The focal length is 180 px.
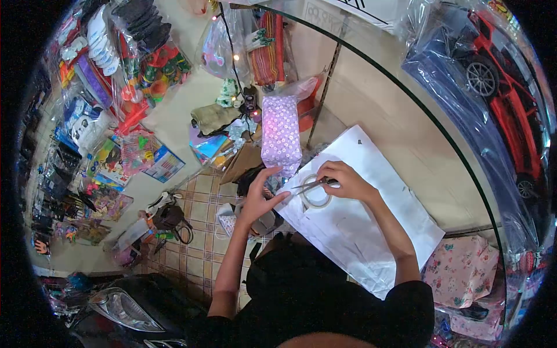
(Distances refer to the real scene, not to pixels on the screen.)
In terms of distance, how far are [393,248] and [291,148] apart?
1.235ft

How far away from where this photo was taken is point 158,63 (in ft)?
1.407

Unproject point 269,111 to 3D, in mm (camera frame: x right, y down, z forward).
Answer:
(-57, -172, 481)

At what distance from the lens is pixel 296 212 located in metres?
0.452

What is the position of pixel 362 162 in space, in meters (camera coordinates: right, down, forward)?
(0.214, -0.031, 0.498)

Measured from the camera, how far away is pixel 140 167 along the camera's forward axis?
31.38 inches

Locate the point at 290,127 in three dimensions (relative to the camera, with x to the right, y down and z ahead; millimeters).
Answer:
(-1, -121, 469)

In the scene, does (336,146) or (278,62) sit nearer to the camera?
(278,62)

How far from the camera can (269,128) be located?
465 mm

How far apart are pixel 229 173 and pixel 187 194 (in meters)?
0.663

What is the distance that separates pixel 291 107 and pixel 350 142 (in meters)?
0.202

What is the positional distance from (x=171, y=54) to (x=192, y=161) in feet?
3.744

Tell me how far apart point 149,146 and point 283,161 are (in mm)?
845

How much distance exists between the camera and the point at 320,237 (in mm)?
434

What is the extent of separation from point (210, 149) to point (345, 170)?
0.780 meters

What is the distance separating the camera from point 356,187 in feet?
1.261

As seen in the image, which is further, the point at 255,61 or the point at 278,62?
the point at 255,61

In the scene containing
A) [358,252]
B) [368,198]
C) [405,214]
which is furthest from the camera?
[405,214]

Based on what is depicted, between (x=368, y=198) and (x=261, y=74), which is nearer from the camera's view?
(x=368, y=198)

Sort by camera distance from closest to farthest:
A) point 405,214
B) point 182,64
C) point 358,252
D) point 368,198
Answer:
1. point 368,198
2. point 358,252
3. point 405,214
4. point 182,64

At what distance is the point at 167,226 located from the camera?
1263mm

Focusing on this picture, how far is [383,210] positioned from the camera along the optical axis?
37.9 cm

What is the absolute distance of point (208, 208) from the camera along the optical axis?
1393 mm
